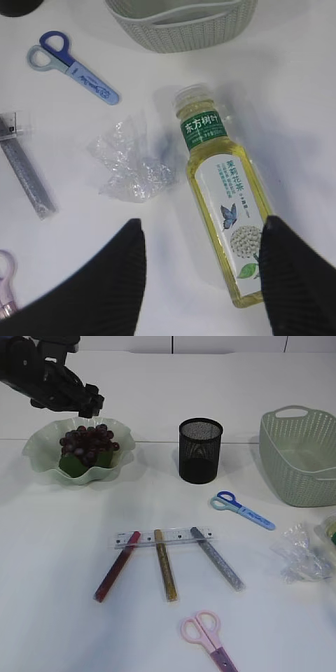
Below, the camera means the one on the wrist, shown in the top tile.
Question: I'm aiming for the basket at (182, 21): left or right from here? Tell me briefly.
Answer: Left for the basket at (182, 21).

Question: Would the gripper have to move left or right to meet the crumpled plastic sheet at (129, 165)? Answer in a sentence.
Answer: Pretty sure it's left.

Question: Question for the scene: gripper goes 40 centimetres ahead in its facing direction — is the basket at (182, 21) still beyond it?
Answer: No

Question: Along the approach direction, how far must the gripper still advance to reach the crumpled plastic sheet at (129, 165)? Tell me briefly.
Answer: 23.6 centimetres or so.

